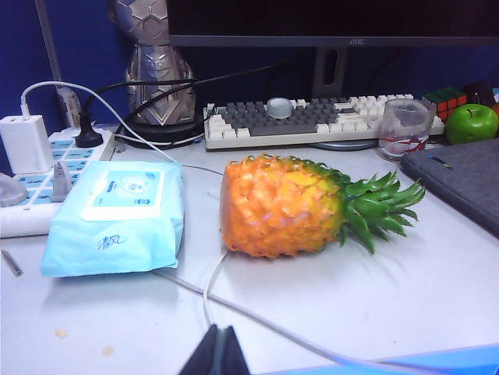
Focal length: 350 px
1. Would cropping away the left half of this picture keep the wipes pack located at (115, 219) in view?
No
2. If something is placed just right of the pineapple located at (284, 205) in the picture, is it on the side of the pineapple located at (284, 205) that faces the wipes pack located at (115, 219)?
No
